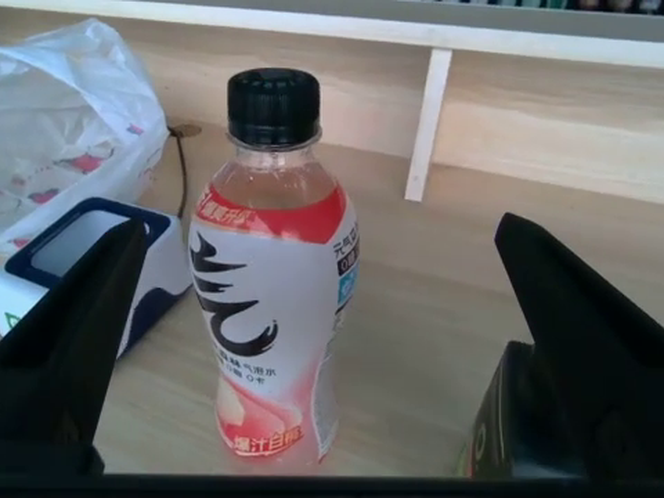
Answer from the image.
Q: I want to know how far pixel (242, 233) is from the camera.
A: It's 162 mm away.
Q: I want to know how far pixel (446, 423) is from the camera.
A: It's 318 mm away.
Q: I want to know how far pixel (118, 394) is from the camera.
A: It's 302 mm away.
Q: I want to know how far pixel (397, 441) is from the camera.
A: It's 305 mm away.
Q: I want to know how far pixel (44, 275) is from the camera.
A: It's 294 mm away.
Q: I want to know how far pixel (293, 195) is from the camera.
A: It's 166 mm away.
